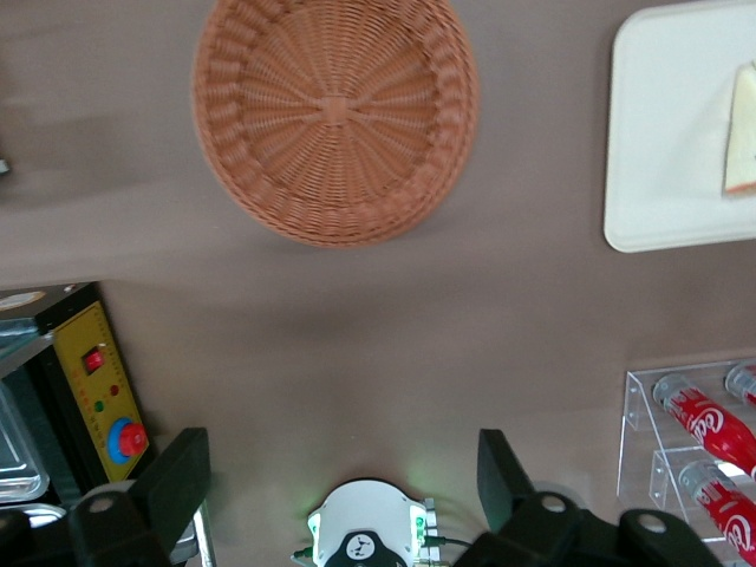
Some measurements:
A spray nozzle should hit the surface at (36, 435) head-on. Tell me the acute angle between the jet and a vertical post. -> 2 deg
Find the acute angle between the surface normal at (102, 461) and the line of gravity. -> 85 deg
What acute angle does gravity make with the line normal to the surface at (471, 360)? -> 0 deg
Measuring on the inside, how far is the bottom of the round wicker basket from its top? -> 4.4 centimetres
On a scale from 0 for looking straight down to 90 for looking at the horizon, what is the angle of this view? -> 20 deg
